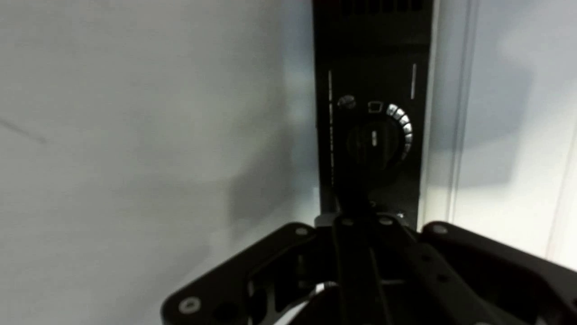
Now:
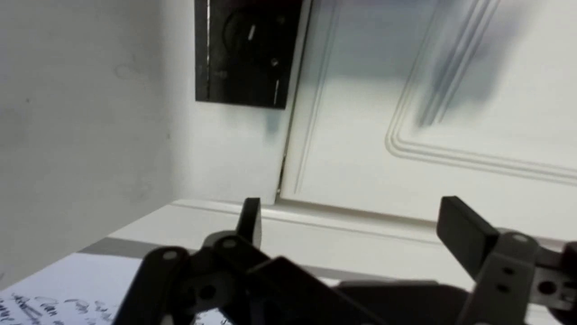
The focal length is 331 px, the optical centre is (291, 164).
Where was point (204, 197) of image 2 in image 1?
out of view
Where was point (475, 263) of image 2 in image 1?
on the gripper
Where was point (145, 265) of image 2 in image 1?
on the gripper
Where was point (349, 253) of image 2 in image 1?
out of view
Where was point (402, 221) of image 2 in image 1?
out of view
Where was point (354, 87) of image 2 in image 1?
hidden
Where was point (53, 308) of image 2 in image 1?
out of view
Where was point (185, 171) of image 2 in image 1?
out of view
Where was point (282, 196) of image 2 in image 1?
out of view
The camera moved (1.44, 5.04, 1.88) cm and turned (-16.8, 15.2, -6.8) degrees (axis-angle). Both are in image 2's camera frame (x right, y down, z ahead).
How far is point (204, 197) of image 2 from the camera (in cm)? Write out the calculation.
Same point in image 1: out of view, so can't triangulate
Estimated depth ≈ 22.2 cm
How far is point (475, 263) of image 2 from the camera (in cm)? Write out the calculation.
Same point in image 1: it moves with the camera, so can't triangulate
Estimated depth ≈ 12.8 cm
